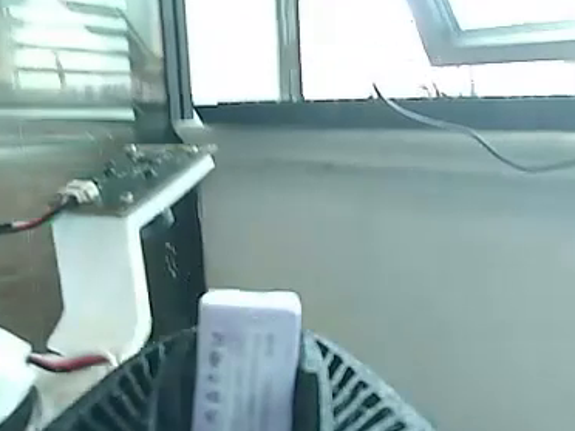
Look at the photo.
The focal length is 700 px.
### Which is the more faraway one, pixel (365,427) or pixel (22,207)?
Pixel (22,207)

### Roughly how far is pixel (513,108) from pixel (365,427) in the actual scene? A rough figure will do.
401 mm

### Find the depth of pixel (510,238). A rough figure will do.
509 mm

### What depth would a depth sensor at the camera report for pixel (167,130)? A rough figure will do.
773 mm

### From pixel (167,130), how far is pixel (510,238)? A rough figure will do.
412 mm

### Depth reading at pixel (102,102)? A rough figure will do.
746 mm

